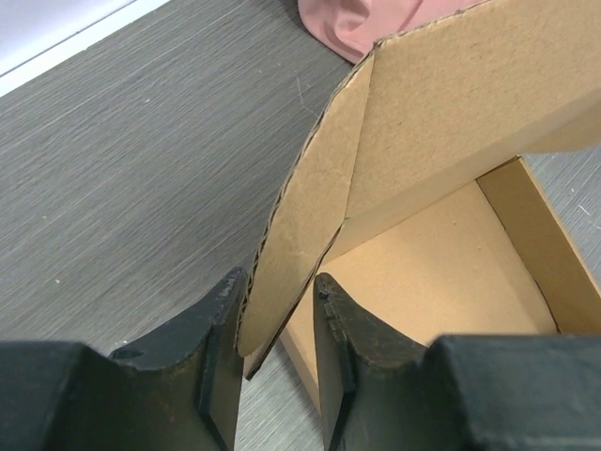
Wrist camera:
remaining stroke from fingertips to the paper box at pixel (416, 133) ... 0.2 in
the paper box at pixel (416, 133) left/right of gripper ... right
